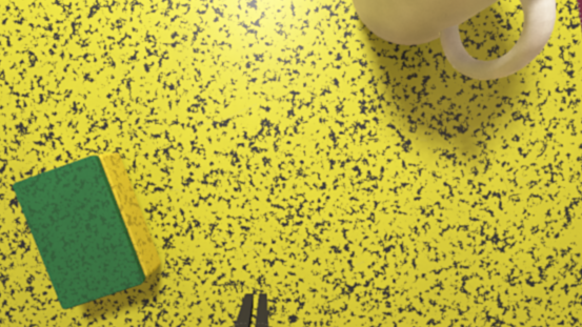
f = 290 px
estimated depth of the spot at column 45, row 300: 0.215 meters
lens-to-spot at column 5, row 271 distance: 0.213 meters
the sponge at column 87, row 228 depth value: 0.180 meters
depth reading for the spot at column 8, row 53: 0.197 meters
